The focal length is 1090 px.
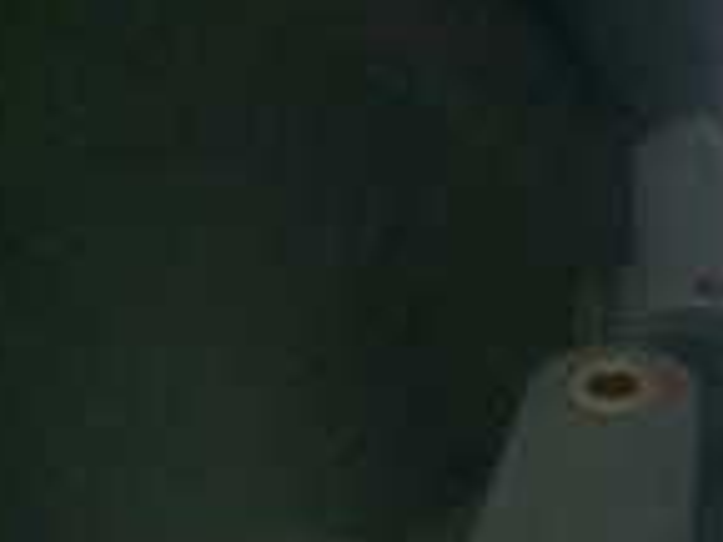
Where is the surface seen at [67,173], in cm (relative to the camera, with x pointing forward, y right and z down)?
(15.4, -3.7, -1.3)

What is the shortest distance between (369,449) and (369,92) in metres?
0.050

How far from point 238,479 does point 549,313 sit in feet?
0.129

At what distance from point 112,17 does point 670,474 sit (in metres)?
0.122

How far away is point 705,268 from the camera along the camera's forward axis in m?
0.081

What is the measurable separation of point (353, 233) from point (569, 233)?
27mm

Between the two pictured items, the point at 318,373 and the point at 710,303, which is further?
the point at 318,373

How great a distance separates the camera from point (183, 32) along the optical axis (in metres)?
0.159

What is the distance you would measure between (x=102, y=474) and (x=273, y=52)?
0.195 feet

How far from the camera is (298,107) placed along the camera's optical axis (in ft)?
0.501

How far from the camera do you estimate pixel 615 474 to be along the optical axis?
0.208 feet

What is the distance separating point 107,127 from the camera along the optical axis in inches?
6.16

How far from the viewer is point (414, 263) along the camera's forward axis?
140mm

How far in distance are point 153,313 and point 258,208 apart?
18 mm

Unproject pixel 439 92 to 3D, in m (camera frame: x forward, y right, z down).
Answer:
(0.151, 0.011, -0.025)

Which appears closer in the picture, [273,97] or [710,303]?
[710,303]

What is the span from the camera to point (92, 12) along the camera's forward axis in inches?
6.39

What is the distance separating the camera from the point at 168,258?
14.6 centimetres

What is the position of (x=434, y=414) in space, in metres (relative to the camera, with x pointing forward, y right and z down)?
(0.131, 0.009, 0.017)

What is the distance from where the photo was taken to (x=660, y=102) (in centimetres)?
14.4
